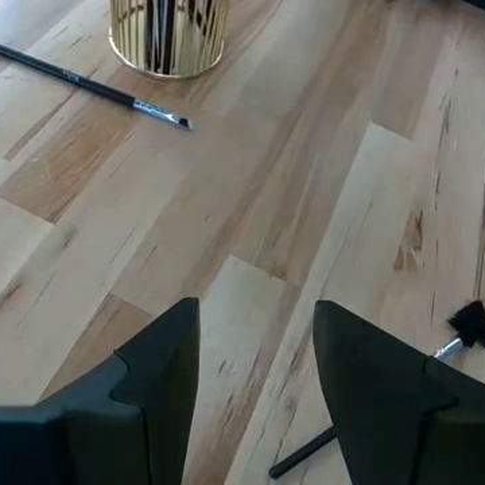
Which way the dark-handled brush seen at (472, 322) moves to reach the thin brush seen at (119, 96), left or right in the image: left.
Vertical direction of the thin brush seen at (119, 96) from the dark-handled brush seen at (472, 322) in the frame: up
